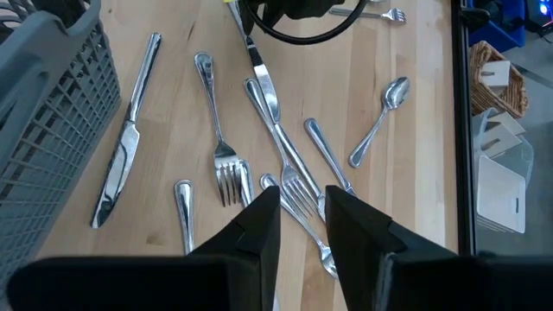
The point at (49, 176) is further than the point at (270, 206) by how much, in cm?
around 11.2 centimetres

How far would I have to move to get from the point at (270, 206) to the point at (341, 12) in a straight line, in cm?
around 45.3 centimetres

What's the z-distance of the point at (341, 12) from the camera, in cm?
around 45.2 centimetres

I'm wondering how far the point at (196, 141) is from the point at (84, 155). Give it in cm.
around 11.1 centimetres

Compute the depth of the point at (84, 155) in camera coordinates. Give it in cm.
around 25.4 centimetres

